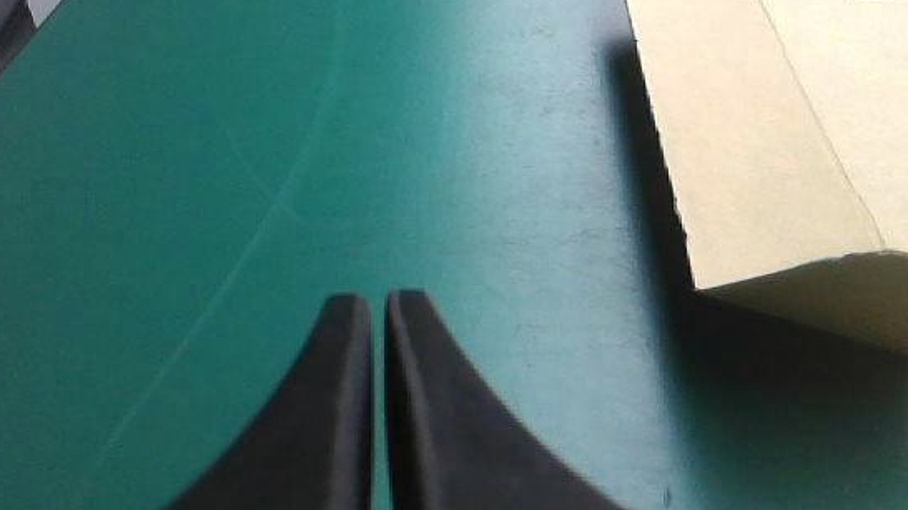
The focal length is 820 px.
Horizontally, the box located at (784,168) is offset from the gripper to the right.
Along the tool axis, the box sits beyond the tool tip by 23 centimeters.
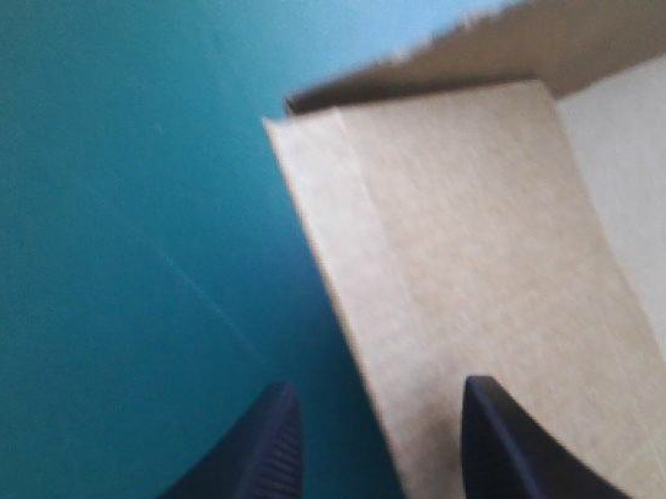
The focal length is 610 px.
Horizontally, the box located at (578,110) is offset from the gripper to the right.
Along the tool axis, the box sits beyond the tool tip by 12 centimeters.
